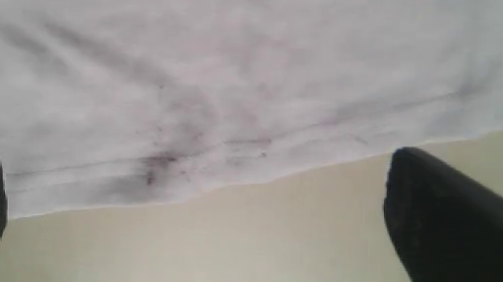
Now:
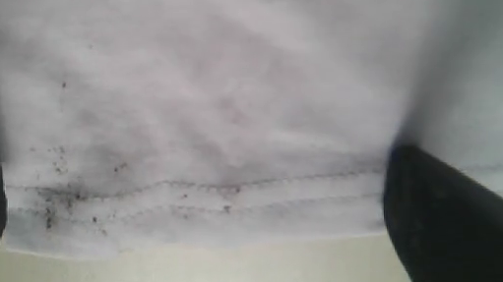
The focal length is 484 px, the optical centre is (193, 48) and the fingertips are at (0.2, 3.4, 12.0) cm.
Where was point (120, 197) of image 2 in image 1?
[197, 155]
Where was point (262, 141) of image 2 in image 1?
[284, 109]
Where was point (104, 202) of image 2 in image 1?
[188, 160]
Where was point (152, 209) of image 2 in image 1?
[215, 161]
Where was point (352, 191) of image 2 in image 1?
[341, 132]
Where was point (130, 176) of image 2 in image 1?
[203, 141]
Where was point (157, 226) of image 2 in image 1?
[219, 172]
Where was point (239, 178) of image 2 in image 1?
[270, 133]
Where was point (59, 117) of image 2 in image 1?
[157, 108]
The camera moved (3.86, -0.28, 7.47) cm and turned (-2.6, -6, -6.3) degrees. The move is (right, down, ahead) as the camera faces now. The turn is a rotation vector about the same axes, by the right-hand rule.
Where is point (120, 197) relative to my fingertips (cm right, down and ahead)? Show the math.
Same point in image 1: (197, 155)
Lens distortion: small
With the camera's turn undone = (197, 155) rotated by (2.6, 6, 6.3) degrees = (237, 135)
Shift in x = 237 - 120 = 117 px
Pixels from centre = 237 - 193 = 44 px
Depth = (focal length * move right - pixels from centre * move ahead) / shift = (484 * 3.86 - 44 * 7.47) / 117 = (1868.24 - 328.68) / 117 = 1539.56 / 117 = 13.2 cm
Right of the camera = (x - centre x) * depth / focal length = (120 - 193) * 13.2 / 484 = -2.0 cm
Down from the camera = (y - centre y) * depth / focal length = (197 - 48) * 13.2 / 484 = 4.1 cm
Offset = (right, down, depth) - fingertips = (-2.0, 4.1, 13.2) - (0.2, 3.4, 12.0) = (-2.2, 0.7, 1.2) cm
Between the fingers? maybe
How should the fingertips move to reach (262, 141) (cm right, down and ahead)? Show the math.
Same point in image 1: (284, 109)
Lens distortion: small
With the camera's turn undone = (284, 109) rotated by (2.6, 6, 6.3) degrees = (331, 101)
Shift in x = 331 - 262 = 69 px
Pixels from centre = 331 - 193 = 138 px
Depth = (focal length * move right - pixels from centre * move ahead) / shift = (484 * 3.86 - 138 * 7.47) / 69 = (1868.24 - 1030.86) / 69 = 837.38 / 69 = 12.1 cm
Right of the camera = (x - centre x) * depth / focal length = (262 - 193) * 12.1 / 484 = 1.7 cm
Down from the camera = (y - centre y) * depth / focal length = (141 - 48) * 12.1 / 484 = 2.3 cm
Offset = (right, down, depth) - fingertips = (1.7, 2.3, 12.1) - (0.2, 3.4, 12.0) = (1.5, -1.1, 0.1) cm
Between the fingers? maybe
